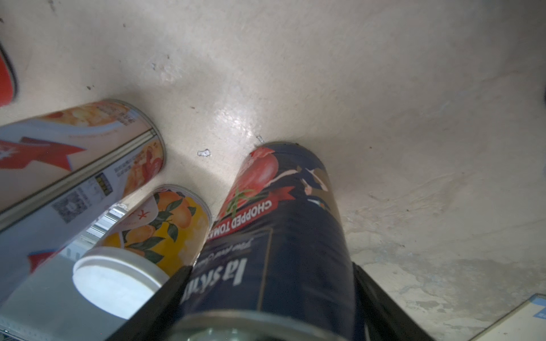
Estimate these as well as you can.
> Camera distance of the spot at (54, 154)? Answer in a sentence.
The spot at (54, 154) appears at a camera distance of 9 centimetres.
> At what distance from the camera does the spot at (66, 32) appear? Answer in a sentence.
In this image, the depth of the spot at (66, 32) is roughly 12 centimetres.
> the camera and the spot at (266, 109) more than 30 centimetres apart? (yes/no)
No
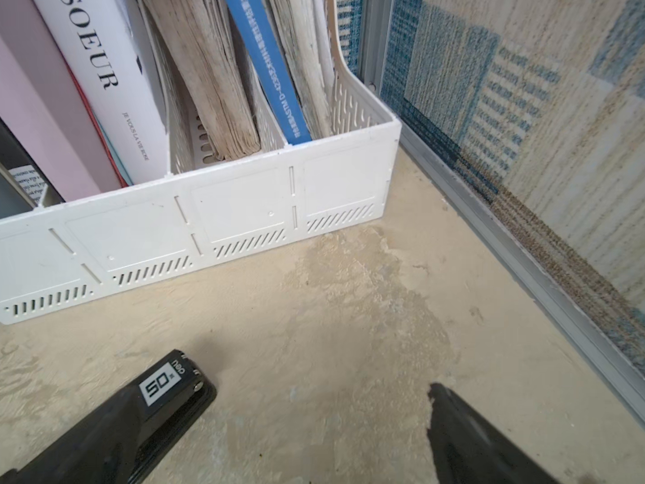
> Camera distance of the spot at (535, 96)? Answer in a sentence.
The spot at (535, 96) appears at a camera distance of 28 centimetres.
> At what distance from the camera does the spot at (272, 342) appear? Answer in a sentence.
In this image, the depth of the spot at (272, 342) is roughly 21 centimetres.
> the camera and the spot at (243, 125) more than 10 centimetres apart? (yes/no)
Yes
